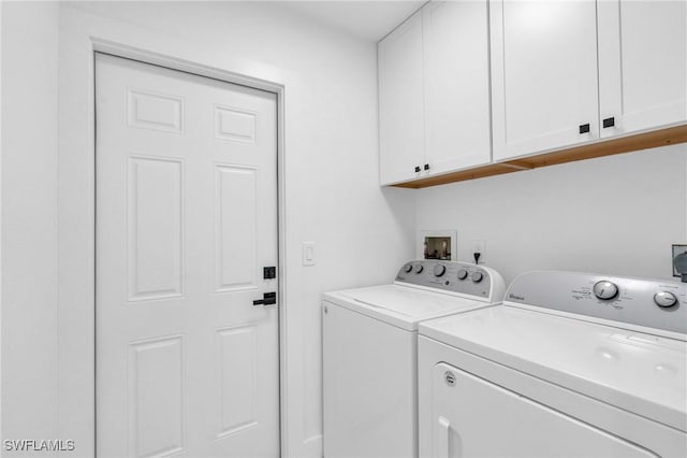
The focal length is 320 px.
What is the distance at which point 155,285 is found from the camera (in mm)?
1442

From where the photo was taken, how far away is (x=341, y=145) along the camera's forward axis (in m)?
1.88

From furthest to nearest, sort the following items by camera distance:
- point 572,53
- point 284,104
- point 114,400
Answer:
point 284,104
point 114,400
point 572,53

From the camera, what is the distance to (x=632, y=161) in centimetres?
122

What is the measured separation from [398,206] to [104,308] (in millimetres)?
1644

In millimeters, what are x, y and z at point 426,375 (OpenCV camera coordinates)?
(283, 498, 1070)

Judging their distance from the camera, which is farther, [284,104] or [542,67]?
[284,104]

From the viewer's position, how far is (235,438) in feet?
5.19

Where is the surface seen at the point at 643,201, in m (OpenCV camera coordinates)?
(1.13, -0.10, 1.19)

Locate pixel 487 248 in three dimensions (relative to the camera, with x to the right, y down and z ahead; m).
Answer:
(0.78, 0.11, 1.70)

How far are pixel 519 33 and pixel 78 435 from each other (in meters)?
2.37

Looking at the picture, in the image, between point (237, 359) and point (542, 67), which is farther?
point (237, 359)

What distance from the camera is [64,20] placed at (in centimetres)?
121

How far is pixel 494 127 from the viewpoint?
4.46 feet

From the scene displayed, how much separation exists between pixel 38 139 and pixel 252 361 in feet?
4.19

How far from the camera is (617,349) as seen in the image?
0.86m

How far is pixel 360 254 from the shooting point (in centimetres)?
192

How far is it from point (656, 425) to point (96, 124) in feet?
6.49

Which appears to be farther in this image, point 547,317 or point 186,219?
point 186,219

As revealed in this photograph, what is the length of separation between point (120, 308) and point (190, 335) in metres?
0.32

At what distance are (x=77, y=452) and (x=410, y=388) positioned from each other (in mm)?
1332

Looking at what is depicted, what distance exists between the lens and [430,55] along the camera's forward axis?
1641mm

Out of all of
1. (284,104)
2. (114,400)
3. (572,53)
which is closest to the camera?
(572,53)
